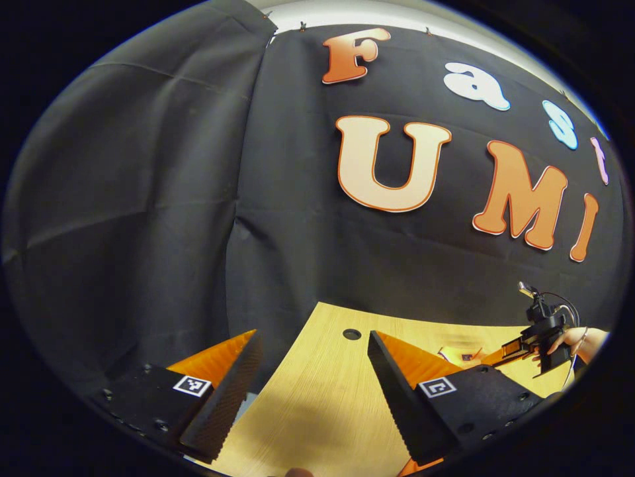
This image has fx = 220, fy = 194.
Let me check the distance from the point at (308, 327) to the point at (198, 136). Report lengths in centimeters. Tell me briefly. Answer: Roughly 69.8 cm in a straight line.
Let me check the distance from the point at (267, 109) to the point at (260, 255). Report lengths in centimeters. Tell me briefly. Answer: Roughly 53.8 cm in a straight line.
Let me check the distance from the point at (331, 384) to the point at (265, 186). Report lengths in centimeters. Tell me briefly. Answer: Roughly 63.3 cm in a straight line.
Depth reading at the point at (198, 136)? Report lengths in centimeters. Tell me briefly. Answer: Estimated at 42.3 cm.
Find the depth of the point at (265, 186). Report lengths in centimeters. Tell me briefly. Answer: 60.6 cm from the camera.
